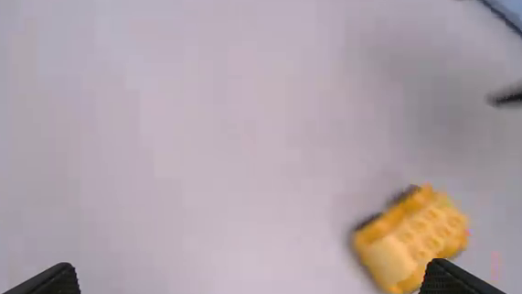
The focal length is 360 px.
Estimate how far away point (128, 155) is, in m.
0.288
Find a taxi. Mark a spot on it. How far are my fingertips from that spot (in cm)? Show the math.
Where the fingertips would meet: at (251, 281), depth ≈ 9.5 cm
Taxi: at (413, 238), depth ≈ 27.3 cm
Ahead = object depth − fingertip depth = 27.3 − 9.5 = 17.8 cm
Right of the fingertips ≈ 12.5 cm
Down from the fingertips ≈ 3.2 cm
Straight-line distance = √(ahead² + right² + down²) = √(17.8² + 12.5² + 3.2²) = 22.0 cm
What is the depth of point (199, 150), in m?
0.305
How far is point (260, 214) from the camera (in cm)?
29.4
